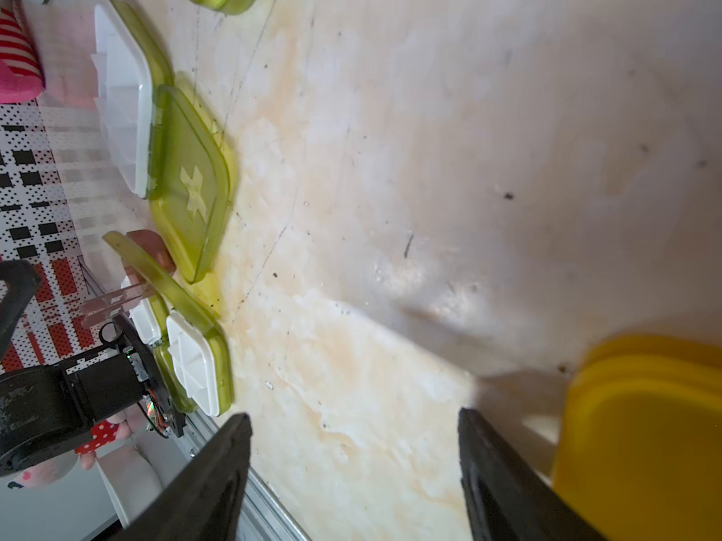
- depth from camera for point (566, 92)
- 6.6 cm.
- How much distance lies between point (457, 420) and point (638, 176), point to point?
- 8.3 cm.
- Say which is more distant from the camera: point (457, 420) or point (638, 176).
- Point (457, 420).
- Which of point (305, 194) or point (394, 207) is the shorter distance from the camera?
- Point (394, 207).
- Out of point (183, 373) and point (497, 215), which one is the farther away?
- Point (183, 373).
- Point (305, 194) and point (183, 373): distance?
- 20.3 cm.
- what is distance between point (497, 215) and point (394, 207)
- 3.2 cm.
